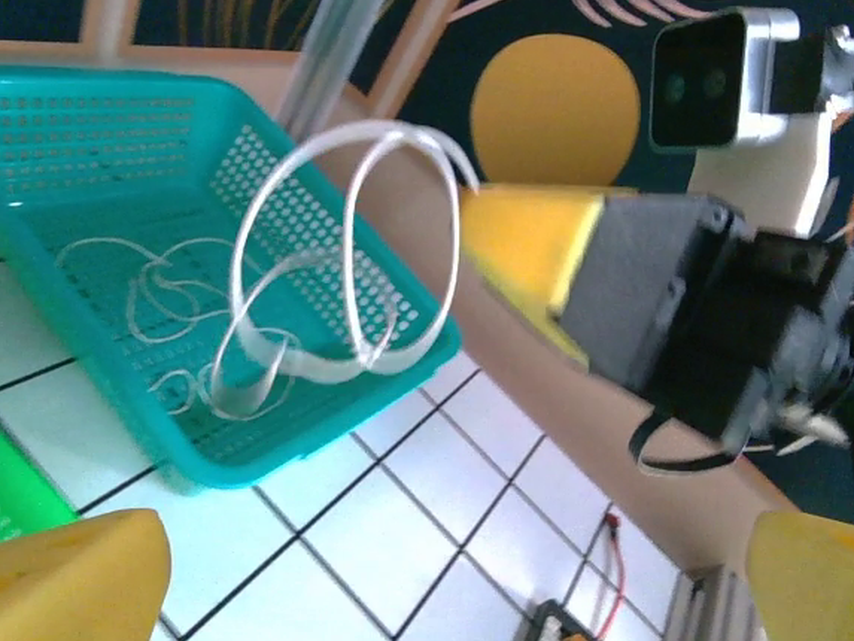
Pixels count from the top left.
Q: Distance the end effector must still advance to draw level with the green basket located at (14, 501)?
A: around 13.2 centimeters
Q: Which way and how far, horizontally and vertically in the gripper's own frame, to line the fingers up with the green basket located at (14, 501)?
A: 19.9 centimeters left / 11.7 centimeters down
